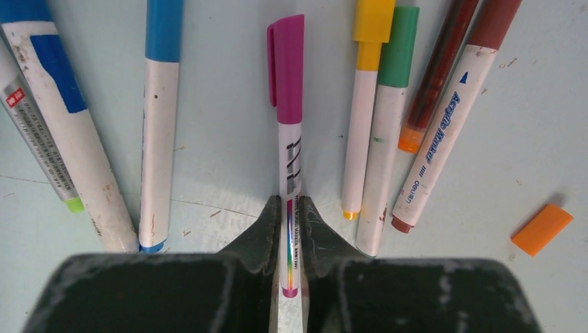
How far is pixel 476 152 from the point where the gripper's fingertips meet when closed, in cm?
9.7

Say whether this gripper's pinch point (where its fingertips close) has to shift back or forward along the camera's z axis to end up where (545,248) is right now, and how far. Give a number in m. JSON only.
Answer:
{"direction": "forward", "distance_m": 0.032}

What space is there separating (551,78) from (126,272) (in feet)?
0.60

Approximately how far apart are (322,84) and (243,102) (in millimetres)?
35

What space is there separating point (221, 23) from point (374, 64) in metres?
0.06

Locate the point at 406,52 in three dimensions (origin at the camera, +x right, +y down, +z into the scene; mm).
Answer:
(44, -46, 119)

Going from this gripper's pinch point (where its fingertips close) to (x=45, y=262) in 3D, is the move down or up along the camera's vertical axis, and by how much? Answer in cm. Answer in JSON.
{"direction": "down", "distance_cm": 3.2}

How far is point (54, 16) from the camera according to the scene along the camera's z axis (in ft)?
0.37

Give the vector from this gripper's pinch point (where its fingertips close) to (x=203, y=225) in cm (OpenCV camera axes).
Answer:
(-4.5, 1.2, 0.4)

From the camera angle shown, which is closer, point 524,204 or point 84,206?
point 84,206

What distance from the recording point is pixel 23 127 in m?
0.12

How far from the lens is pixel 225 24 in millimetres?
118

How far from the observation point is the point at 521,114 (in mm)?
144

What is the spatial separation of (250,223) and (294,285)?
4.2cm

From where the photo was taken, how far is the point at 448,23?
0.391 feet

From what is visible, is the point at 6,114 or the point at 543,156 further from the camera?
the point at 543,156

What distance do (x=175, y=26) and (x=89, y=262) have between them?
0.335ft

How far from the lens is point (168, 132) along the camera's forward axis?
12.8 cm

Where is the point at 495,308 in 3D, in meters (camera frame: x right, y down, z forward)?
(0.021, 0.015, 0.031)

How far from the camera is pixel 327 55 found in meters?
0.12

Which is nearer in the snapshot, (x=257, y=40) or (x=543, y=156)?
(x=257, y=40)

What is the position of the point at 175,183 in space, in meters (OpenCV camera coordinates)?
(-0.058, 0.008, 0.143)

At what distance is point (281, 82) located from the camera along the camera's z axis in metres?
0.11

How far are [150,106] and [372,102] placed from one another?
0.09m

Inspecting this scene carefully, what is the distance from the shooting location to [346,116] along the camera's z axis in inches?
5.40
